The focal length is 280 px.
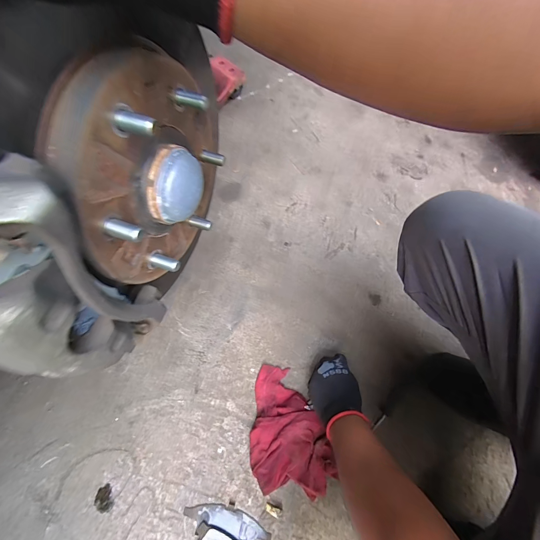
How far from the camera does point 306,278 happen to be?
0.667m

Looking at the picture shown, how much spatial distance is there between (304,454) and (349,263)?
1.367ft

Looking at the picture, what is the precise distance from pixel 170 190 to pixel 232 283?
1.451ft

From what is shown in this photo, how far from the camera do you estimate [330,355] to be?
1.937 feet

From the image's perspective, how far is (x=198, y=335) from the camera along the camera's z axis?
0.597m

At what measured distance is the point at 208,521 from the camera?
46.0cm

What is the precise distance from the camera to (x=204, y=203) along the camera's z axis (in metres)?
0.333

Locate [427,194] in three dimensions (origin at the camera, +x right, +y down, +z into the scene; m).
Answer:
(0.459, -0.219, 0.818)

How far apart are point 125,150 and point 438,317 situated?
0.424 meters

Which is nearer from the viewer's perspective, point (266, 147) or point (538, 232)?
point (538, 232)

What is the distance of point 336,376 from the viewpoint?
47.2 centimetres

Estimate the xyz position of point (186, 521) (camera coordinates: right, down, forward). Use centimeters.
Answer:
(-13.7, 41.4, 46.1)

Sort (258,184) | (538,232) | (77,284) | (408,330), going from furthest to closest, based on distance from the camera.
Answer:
(258,184), (408,330), (538,232), (77,284)

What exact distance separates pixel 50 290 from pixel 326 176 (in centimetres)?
76.3

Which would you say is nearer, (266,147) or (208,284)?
(208,284)

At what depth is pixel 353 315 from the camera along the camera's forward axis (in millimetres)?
628

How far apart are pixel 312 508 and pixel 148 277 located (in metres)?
0.487

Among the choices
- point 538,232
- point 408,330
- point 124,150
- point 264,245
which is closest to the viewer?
point 124,150

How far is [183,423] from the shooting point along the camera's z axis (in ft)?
1.721

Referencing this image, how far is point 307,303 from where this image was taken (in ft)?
2.106

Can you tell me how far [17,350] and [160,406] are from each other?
45.4 cm

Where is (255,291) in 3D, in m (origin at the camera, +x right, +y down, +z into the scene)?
(-0.034, 0.050, 0.647)

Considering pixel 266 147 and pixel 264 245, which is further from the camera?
pixel 266 147
